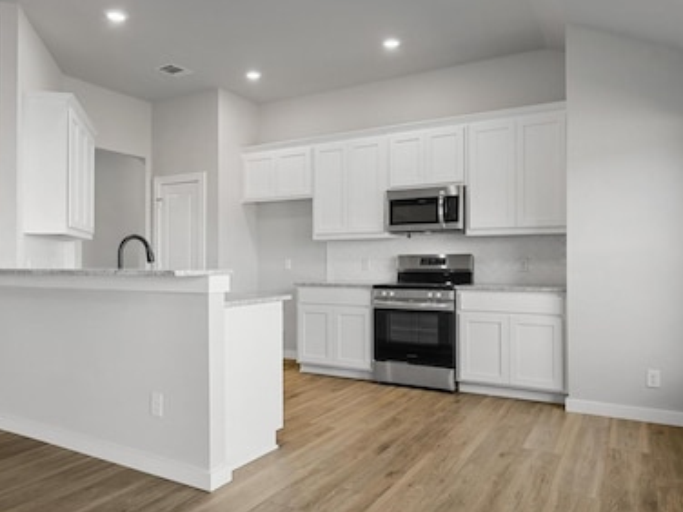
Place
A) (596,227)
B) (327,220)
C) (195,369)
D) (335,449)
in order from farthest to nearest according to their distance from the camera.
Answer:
(327,220) → (596,227) → (335,449) → (195,369)

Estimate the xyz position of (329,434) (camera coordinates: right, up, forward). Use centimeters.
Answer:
(-8, -112, 344)

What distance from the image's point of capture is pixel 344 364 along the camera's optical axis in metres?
5.10

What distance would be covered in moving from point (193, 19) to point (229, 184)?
207 centimetres

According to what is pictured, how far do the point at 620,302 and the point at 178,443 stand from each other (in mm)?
3010

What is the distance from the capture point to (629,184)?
382 centimetres

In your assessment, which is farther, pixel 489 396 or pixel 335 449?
pixel 489 396

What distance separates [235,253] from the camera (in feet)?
19.6

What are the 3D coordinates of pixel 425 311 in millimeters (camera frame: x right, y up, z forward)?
(704, -468, 4690)

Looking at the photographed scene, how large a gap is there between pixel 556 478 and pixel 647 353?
146 cm

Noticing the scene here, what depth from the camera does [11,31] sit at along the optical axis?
12.6 ft

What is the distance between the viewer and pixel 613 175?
387 cm

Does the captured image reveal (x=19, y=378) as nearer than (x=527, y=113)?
Yes

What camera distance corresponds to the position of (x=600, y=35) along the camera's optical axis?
3889mm

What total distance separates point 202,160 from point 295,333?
2140 millimetres

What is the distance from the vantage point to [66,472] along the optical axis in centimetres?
277

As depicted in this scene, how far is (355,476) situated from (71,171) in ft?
10.1

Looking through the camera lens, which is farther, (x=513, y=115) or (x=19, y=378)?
(x=513, y=115)

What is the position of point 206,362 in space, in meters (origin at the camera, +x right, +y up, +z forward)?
(-0.65, -0.50, 2.59)

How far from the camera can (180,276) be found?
2.58 metres

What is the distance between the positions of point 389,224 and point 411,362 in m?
1.28

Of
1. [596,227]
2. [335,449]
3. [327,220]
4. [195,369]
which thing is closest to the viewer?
[195,369]

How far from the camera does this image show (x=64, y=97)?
4.01 meters
